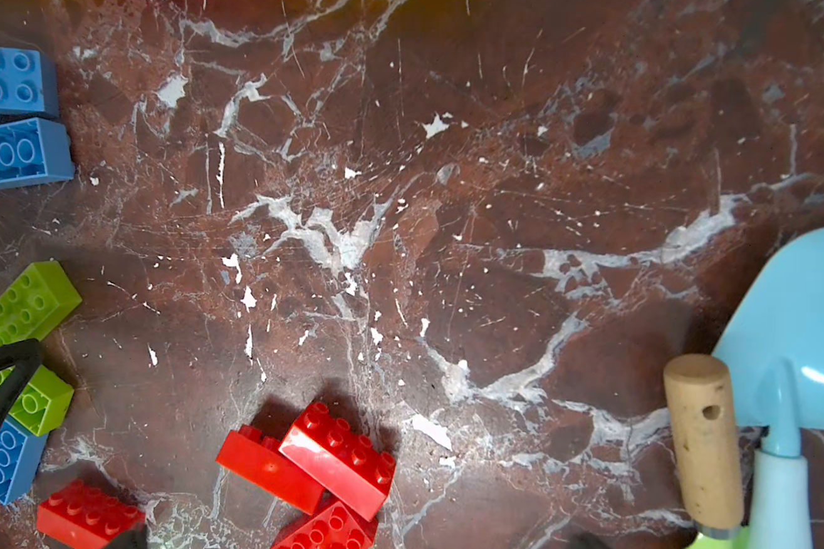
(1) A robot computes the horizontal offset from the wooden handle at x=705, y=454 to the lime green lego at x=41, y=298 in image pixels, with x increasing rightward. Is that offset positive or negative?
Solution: negative
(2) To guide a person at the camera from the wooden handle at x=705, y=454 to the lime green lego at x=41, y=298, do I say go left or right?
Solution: left
